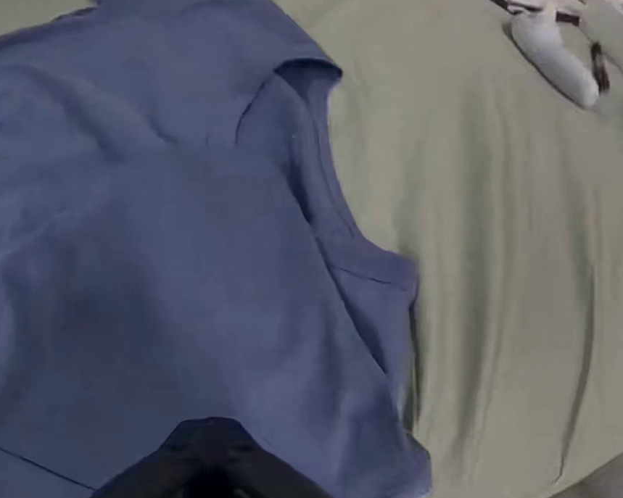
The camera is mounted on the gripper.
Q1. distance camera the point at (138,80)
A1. I'd estimate 29.5 cm.

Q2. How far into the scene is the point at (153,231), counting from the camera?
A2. Roughly 20.7 cm.

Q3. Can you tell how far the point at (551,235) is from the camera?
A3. I'd estimate 24.4 cm.

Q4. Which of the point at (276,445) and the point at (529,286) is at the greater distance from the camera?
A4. I'd go with the point at (529,286).

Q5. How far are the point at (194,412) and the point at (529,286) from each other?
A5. About 19.1 cm, straight-line.

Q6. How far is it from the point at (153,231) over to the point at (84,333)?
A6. Somewhere around 6.5 cm.

